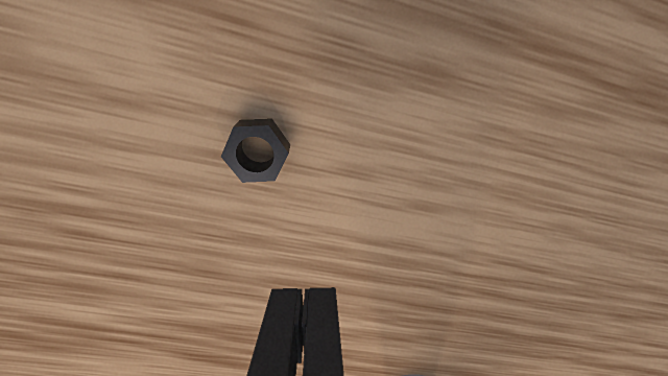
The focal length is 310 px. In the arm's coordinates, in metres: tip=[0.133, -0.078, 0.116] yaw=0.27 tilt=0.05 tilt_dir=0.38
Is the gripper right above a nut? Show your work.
Nut: at (245, 163)
Where the gripper would land: (307, 171)
Offset right in the picture ≈ -0.042 m
Offset up in the picture ≈ 0.012 m
Picture right, in the arm's axes = (cos(yaw), sin(yaw)) = (cos(0.27), sin(0.27)) = (0.964, 0.267)
Picture up, in the arm's axes = (-sin(yaw), cos(yaw)) = (-0.267, 0.964)
Move = offset right × picture right + offset up × picture up = -0.042 × (0.964, 0.267) + 0.012 × (-0.267, 0.964) = (-0.044, 0.000) m
New position = tip + move = (0.133, -0.078) + (-0.044, 0.000) = (0.089, -0.078) m
Distance to move = √((-0.044)² + 0.000²) = 0.044 m
Lined up (within 0.02 m)? 0.044 ≥ 0.02, so no
